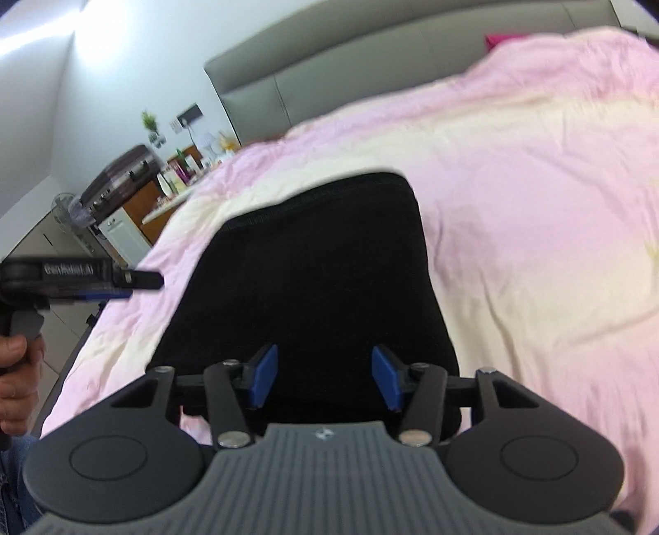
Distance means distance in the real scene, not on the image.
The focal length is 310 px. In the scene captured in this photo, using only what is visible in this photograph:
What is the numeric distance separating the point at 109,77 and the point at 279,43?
135.9cm

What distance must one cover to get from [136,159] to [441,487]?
2125mm

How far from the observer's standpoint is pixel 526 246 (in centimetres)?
24.8

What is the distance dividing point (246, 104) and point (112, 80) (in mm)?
1218

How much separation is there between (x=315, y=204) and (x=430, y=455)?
0.883 feet

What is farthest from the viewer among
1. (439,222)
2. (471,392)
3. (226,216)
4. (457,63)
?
(457,63)

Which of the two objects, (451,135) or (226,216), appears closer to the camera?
(451,135)

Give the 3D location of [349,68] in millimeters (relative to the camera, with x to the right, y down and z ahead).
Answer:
(77, -790, 968)

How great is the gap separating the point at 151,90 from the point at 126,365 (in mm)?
1803

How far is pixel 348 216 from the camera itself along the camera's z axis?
25.9 cm

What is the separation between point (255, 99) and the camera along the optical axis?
3.837ft

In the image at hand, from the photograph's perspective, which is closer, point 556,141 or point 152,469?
point 152,469

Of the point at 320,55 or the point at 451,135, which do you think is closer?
the point at 451,135

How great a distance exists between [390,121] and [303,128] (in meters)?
0.430

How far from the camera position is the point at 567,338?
16.6cm

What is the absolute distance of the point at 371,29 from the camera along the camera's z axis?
0.868 m

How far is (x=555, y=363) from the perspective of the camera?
6.25 inches

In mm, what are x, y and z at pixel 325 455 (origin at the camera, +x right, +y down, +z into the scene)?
(-1, 34, 50)

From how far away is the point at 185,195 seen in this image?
1.363 metres

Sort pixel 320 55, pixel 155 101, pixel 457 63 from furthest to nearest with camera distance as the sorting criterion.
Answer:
pixel 155 101, pixel 320 55, pixel 457 63

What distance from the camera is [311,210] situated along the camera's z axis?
0.948 ft

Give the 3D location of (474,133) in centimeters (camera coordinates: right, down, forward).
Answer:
(25.4, -25.0, 45.5)

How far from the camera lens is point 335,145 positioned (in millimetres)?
684
